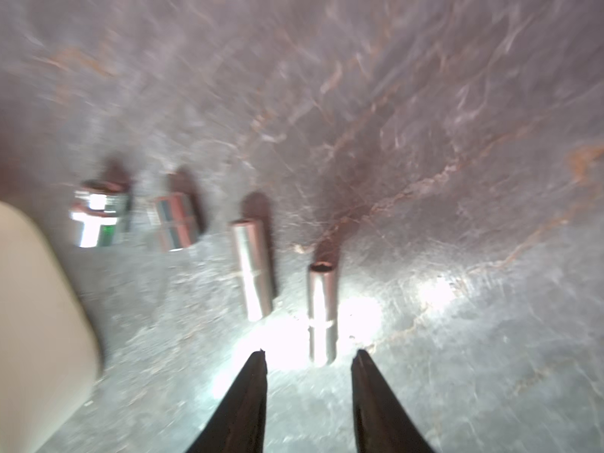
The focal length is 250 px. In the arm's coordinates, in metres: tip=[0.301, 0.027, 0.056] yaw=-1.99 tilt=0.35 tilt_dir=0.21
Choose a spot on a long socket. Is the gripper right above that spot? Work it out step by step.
Long socket: pixel (322, 310)
Where the gripper would land: (320, 320)
Gap right in the image: about 0.001 m
Gap up in the image: about 0.006 m
Image right, in the arm's axes = (cos(yaw), sin(yaw)) = (cos(-1.99), sin(-1.99)) = (-0.407, -0.913)
Image up, in the arm's axes = (-sin(yaw), cos(yaw)) = (0.913, -0.407)
Move = gap right * image right + gap up * image up = 0.001 * (-0.407, -0.913) + 0.006 * (0.913, -0.407) = (0.005, -0.003) m
Goal = tip + move = (0.301, 0.027) + (0.005, -0.003) = (0.306, 0.024) m
Distance to move = sqrt(0.005^2 + (-0.003)^2) = 0.006 m
Lined up (within 0.02 m)? 0.006 < 0.02, so yes
